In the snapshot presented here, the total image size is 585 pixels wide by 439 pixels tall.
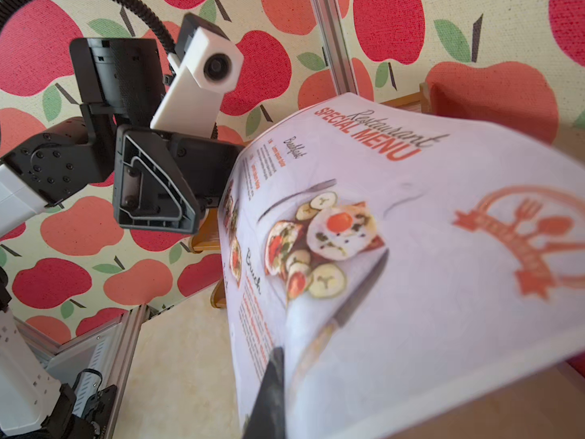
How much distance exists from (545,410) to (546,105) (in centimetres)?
32.7

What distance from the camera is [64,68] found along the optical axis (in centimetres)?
48.0

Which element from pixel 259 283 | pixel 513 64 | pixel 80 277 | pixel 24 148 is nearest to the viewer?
pixel 259 283

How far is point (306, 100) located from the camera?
62.4 centimetres

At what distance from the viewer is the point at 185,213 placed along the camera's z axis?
0.538 ft

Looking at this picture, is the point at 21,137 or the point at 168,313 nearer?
the point at 21,137

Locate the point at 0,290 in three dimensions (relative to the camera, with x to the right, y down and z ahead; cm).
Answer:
(-39.4, 9.0, 35.1)

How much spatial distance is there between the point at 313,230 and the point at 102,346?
2.855 feet

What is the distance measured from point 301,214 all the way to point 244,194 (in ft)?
0.222

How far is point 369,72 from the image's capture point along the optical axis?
0.541 metres

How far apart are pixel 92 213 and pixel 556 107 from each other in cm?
82.0

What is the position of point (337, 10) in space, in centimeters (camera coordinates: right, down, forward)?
(9.0, -39.6, 53.7)

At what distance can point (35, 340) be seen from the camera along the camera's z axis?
0.741 meters

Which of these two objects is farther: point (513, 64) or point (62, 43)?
point (62, 43)

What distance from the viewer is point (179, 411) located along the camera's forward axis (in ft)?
1.666

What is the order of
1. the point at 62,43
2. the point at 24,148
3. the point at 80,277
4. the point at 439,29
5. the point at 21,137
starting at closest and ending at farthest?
the point at 24,148 < the point at 439,29 < the point at 62,43 < the point at 21,137 < the point at 80,277

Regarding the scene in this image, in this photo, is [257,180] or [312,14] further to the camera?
[312,14]

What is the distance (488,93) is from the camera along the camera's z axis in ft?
1.063

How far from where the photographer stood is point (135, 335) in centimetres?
70.4

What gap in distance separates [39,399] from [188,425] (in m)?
0.233

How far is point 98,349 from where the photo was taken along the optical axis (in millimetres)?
720

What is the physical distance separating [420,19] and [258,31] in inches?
12.21

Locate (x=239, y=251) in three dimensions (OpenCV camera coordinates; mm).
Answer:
(-30, 16, 152)
